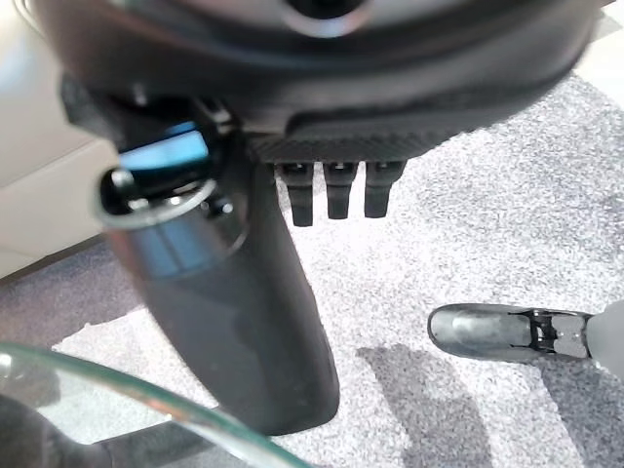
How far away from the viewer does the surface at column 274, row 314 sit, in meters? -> 0.068m
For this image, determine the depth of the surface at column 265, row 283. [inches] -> 2.5in
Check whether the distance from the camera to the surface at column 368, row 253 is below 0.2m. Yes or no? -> No
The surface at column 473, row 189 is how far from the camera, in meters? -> 0.463m
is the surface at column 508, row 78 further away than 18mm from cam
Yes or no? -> Yes
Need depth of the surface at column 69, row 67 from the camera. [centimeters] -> 4.3cm
